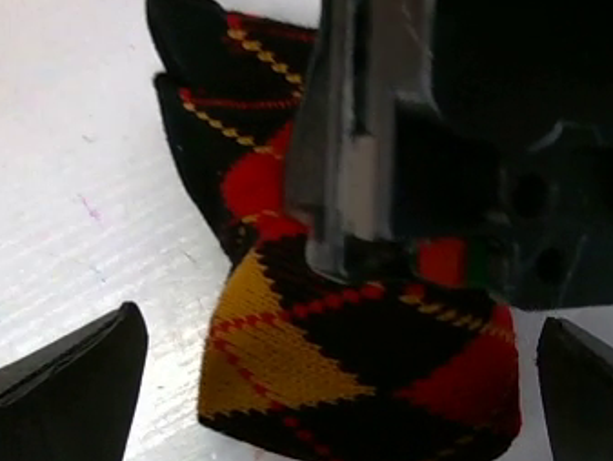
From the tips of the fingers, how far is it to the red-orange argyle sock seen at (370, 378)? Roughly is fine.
3 cm
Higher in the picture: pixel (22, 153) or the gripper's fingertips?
pixel (22, 153)
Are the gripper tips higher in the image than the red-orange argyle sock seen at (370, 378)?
yes
